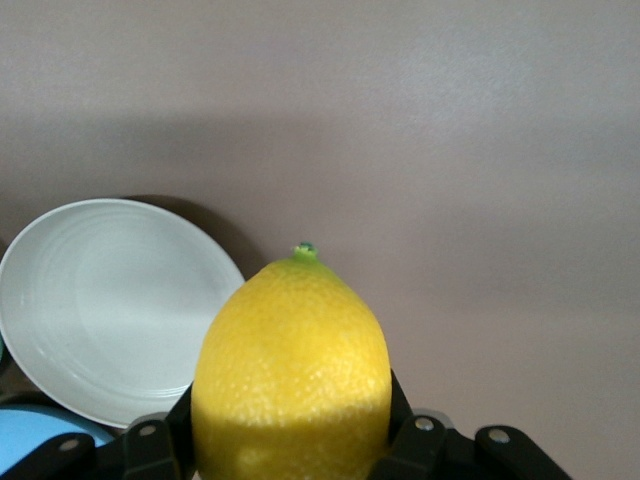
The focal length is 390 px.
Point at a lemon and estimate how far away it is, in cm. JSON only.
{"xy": [292, 390], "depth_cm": 10.5}
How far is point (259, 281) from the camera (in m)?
0.132
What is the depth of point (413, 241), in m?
0.305
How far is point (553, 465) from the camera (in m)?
0.092
